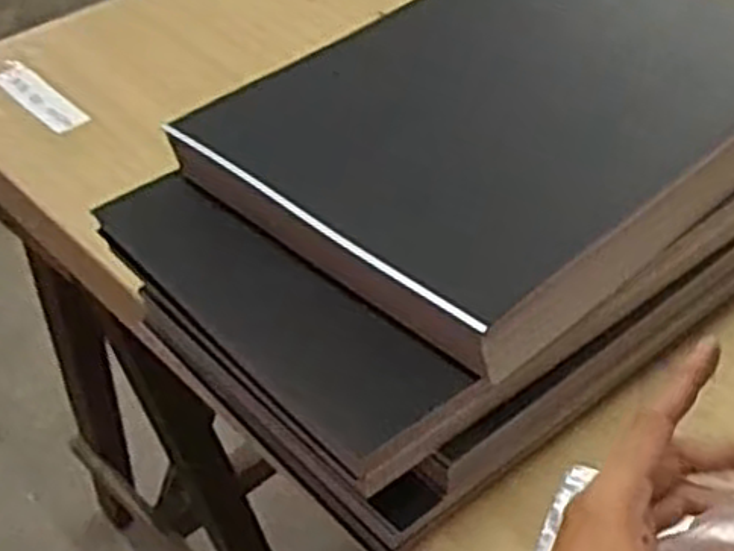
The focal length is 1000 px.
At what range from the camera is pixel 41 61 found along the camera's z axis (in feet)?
3.328

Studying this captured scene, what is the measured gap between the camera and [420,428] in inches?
19.51

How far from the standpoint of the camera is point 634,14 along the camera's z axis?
28.60 inches

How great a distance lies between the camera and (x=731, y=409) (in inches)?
23.74

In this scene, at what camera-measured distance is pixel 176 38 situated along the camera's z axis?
1.049 m

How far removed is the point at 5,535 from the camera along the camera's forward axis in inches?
72.30

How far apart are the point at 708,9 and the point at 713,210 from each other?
205 mm

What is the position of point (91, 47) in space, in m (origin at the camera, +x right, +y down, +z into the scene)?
(-0.266, -0.223, 1.039)

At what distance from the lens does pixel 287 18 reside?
1.089m

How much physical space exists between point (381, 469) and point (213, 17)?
0.709 m

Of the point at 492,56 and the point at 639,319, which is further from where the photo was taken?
the point at 492,56

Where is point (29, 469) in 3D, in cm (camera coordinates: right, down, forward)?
(-60.9, 35.7, 190.5)

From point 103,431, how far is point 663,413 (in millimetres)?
1293

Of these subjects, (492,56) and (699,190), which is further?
(492,56)

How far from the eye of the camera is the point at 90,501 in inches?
69.08

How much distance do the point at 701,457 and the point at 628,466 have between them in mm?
49

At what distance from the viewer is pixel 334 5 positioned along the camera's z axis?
1110 millimetres

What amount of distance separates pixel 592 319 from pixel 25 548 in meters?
1.502

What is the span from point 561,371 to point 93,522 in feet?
4.526

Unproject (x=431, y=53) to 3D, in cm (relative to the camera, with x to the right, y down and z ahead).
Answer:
(4.6, -15.2, 69.5)
